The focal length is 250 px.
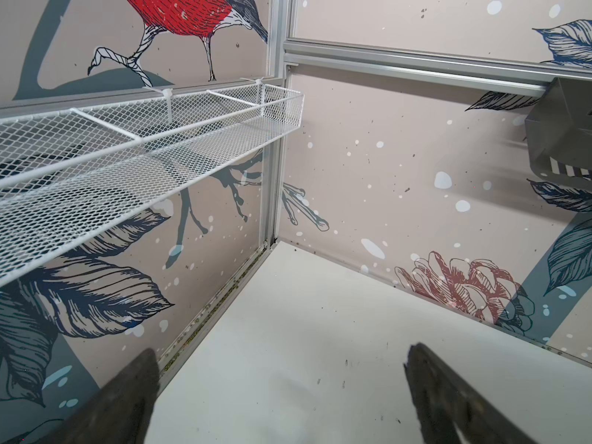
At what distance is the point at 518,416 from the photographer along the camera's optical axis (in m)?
0.416

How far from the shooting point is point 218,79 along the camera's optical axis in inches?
14.81

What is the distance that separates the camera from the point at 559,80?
1.089 feet

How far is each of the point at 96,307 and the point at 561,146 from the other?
56.5 centimetres

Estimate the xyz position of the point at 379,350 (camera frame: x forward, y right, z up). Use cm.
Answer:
(46.8, 14.8, -21.7)

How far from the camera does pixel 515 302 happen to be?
54.8 cm

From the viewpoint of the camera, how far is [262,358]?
1.390 ft

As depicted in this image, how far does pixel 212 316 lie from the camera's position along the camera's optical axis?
1.661 ft

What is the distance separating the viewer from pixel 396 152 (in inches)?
20.02

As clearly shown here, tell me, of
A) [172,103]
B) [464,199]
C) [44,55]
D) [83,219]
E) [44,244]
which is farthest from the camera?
[464,199]

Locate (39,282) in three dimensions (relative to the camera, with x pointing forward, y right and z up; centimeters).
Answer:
(23.1, -25.7, -5.6)

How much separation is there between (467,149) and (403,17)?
23.5 centimetres

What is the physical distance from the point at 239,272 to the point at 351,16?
54.4 centimetres

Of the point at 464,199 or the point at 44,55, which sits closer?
the point at 44,55

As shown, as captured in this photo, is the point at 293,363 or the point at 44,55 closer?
the point at 44,55

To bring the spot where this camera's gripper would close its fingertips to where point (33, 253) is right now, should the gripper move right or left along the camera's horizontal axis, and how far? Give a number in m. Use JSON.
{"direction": "left", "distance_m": 0.144}

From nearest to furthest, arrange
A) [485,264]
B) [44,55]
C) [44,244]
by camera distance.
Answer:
[44,244], [44,55], [485,264]

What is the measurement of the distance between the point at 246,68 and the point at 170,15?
0.167 meters

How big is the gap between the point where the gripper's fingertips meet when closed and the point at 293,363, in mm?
373

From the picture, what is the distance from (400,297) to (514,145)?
13.14 inches

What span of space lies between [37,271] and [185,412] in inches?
10.21

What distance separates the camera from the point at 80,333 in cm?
28.7

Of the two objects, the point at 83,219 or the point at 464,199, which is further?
the point at 464,199

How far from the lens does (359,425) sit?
14.64 inches

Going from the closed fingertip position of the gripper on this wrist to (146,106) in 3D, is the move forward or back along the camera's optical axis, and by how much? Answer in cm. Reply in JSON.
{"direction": "forward", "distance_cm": 14.0}

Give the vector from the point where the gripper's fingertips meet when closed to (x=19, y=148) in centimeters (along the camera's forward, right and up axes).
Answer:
(6.0, -18.3, 9.6)

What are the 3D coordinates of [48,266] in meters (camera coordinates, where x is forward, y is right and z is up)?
(0.235, -0.252, -0.042)
